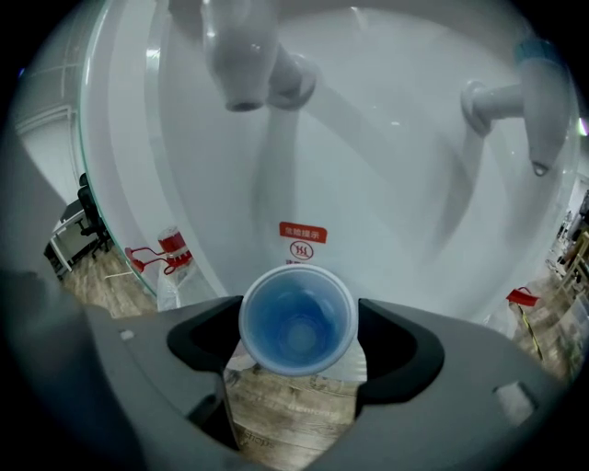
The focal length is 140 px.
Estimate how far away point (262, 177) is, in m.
0.082
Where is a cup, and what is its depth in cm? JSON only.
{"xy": [299, 313], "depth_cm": 10.2}
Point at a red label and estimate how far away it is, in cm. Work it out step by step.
Location: (289, 229)
Edges: (280, 228), (326, 236)
Span in the image = √((326 - 280)² + (236 - 228)²) = 47 px
Real span ≈ 3.3 cm
Depth = focal length · real span / span in the image = 140 · 3.3 / 47 = 9.8 cm
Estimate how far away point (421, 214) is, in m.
0.063
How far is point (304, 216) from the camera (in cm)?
8.8
